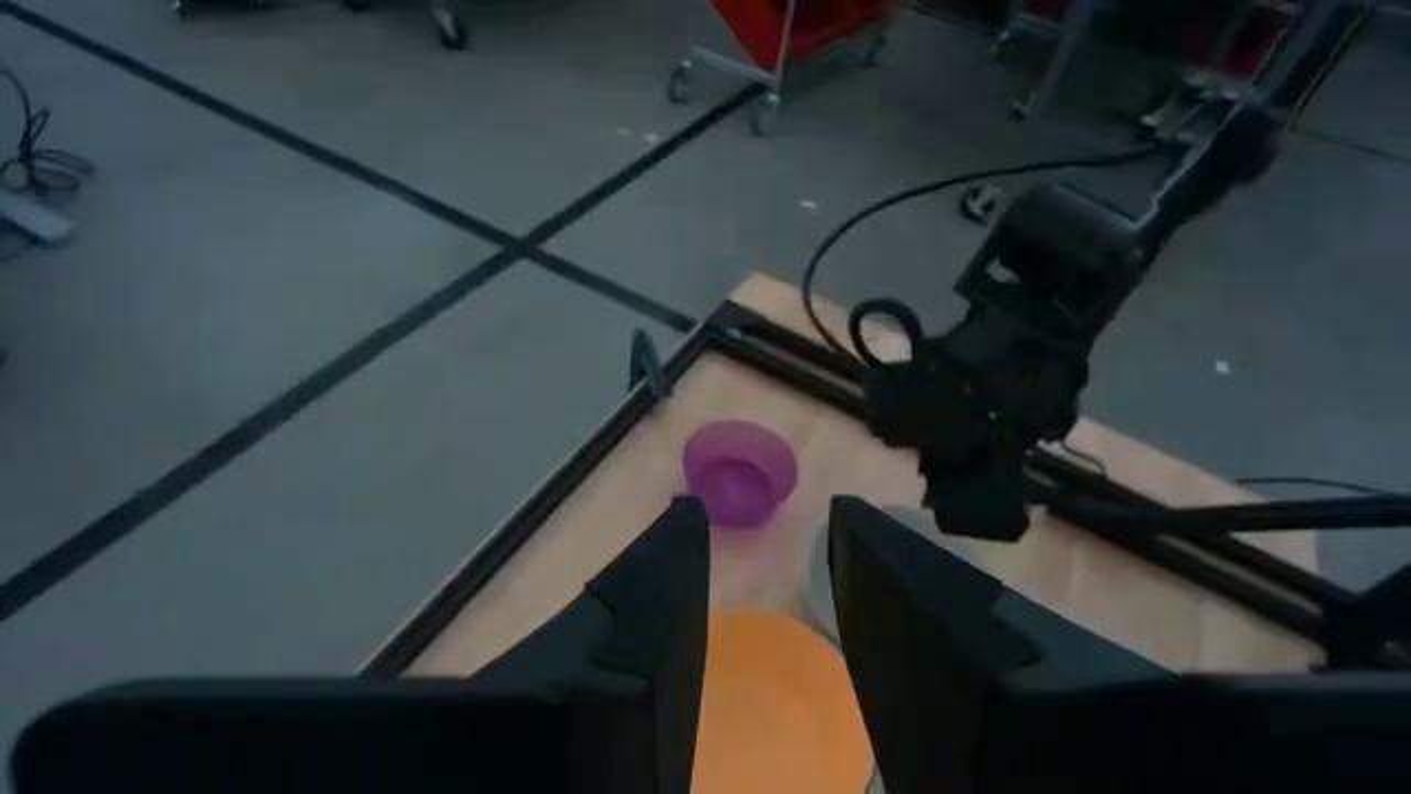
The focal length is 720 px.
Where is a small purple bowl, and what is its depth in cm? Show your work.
Location: (737, 459)
Edge pixels: (686, 475), (796, 475)
Span in the image = 796 − 686 = 110 px
Real span ≈ 11.8 cm
Distance = focal length × real span / span in the image = 720 × 11.8 / 110 = 77.2 cm
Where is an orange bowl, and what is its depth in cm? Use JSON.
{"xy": [781, 737], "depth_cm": 56.7}
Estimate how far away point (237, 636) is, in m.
1.317
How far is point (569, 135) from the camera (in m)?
2.832
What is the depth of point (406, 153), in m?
2.581
